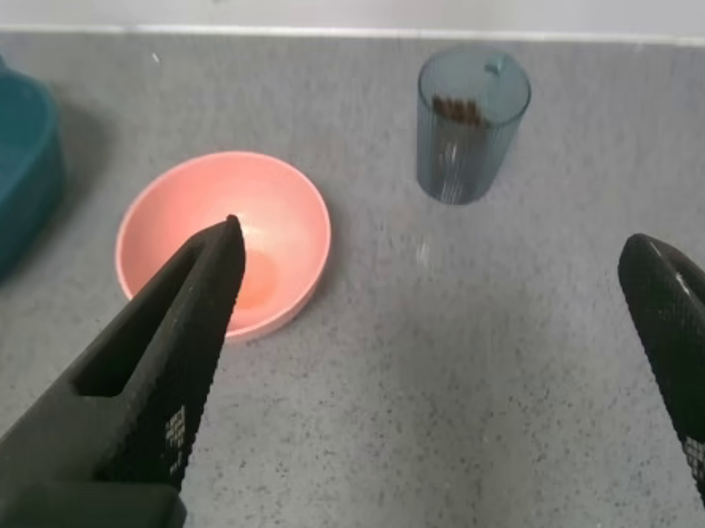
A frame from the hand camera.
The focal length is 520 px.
I need to know: is the surface at (643,363) over 70 cm from the camera? Reply YES or NO.
NO
I'm trying to tell which is farther from the camera, the surface at (75,317) or the surface at (107,377).
the surface at (75,317)
From the camera, how far is the surface at (546,54) in cm? No need to be exact.
54 cm
What's the camera's distance to the surface at (465,512) in cm? No need to be exact.
34 cm
From where this photo was taken, how far away is the surface at (288,498) in cm? No need to be exact.
35 cm
the depth at the surface at (320,264) in cm? No need to be exact.
35 cm
Compute the norm of the vector from the surface at (643,363) to the surface at (288,498). (Unit: cm) No need to be exact.
28 cm
